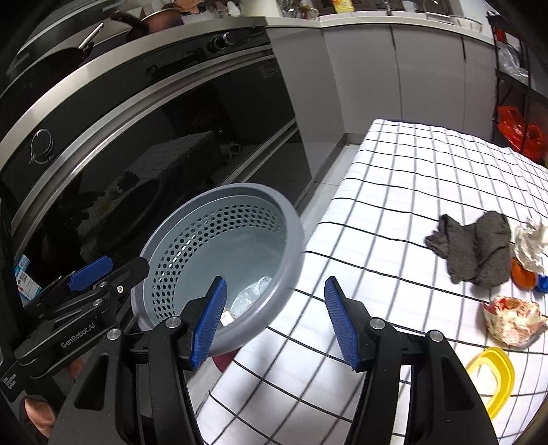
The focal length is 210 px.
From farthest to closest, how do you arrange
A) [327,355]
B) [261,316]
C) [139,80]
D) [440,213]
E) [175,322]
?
1. [139,80]
2. [440,213]
3. [261,316]
4. [327,355]
5. [175,322]

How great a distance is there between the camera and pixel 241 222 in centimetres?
38.0

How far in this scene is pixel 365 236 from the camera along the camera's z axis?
22.4 centimetres

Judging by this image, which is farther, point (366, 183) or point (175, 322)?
point (366, 183)

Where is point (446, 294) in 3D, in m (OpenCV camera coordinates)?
(0.167, 0.060, 0.148)

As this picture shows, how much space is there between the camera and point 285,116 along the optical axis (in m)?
0.632

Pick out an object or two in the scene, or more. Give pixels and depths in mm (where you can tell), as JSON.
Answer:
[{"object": "white checked tablecloth", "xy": [411, 188], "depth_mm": 247}, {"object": "red-and-white wrapper", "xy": [514, 322]}, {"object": "grey rag", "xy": [480, 249]}]

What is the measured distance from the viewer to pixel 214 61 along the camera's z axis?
14.03 inches

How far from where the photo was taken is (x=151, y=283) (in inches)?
11.53

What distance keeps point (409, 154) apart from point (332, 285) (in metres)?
0.326

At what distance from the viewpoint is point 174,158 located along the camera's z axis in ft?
1.243

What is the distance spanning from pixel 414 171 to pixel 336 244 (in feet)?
0.623

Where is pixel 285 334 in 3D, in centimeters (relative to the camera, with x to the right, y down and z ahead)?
(0.9, 9.4, 18.0)

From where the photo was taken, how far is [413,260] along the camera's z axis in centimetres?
18.5

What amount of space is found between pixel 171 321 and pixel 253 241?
329 mm

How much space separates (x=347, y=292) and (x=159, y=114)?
43.1 centimetres

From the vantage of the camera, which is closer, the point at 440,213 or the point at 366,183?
the point at 440,213

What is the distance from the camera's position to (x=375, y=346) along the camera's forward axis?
0.064 meters
